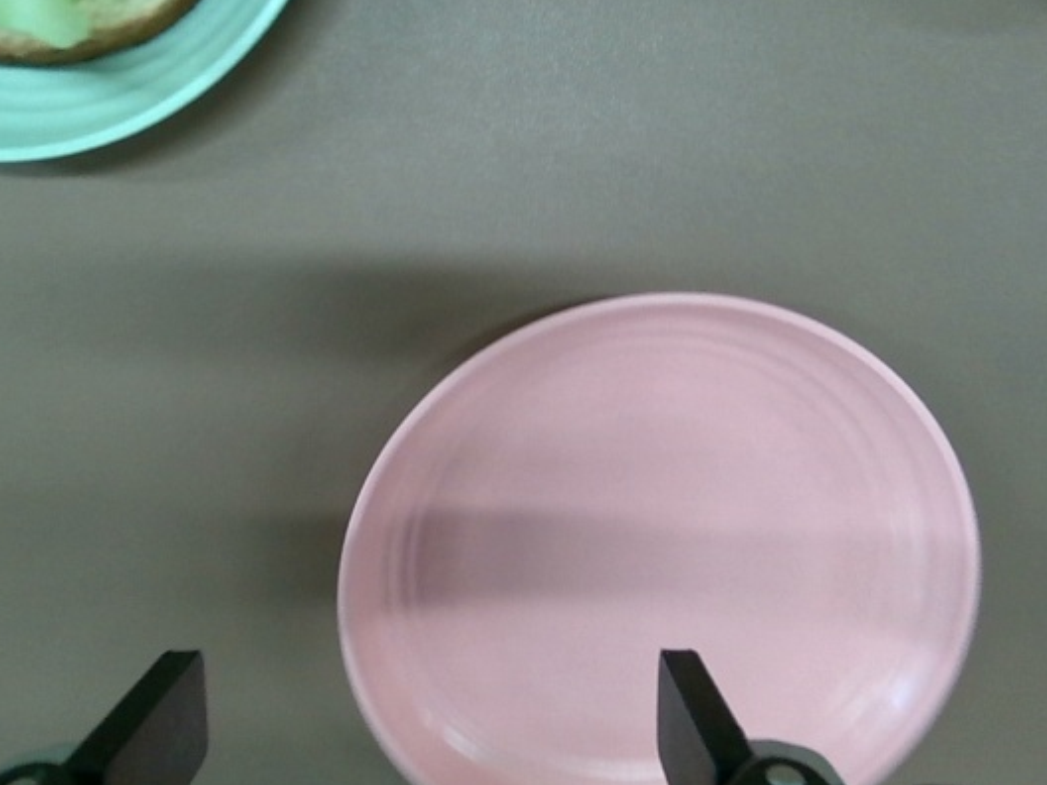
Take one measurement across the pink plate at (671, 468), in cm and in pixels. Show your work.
Actual size ≈ 19.4 cm
Edge pixels: (342, 637), (968, 493)
Size in the image = √((968 − 342)² + (637 − 493)²) = 642 px
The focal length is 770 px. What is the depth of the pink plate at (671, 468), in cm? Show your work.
Distance from the camera = focal length × actual size ÷ size in the image = 770 × 19.4 ÷ 642 = 23.3 cm
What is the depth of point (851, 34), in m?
0.222
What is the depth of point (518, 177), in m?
0.231
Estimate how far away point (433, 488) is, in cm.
23.6
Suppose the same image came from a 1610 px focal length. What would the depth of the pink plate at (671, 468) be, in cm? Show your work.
Distance from the camera = focal length × actual size ÷ size in the image = 1610 × 19.4 ÷ 642 = 48.7 cm
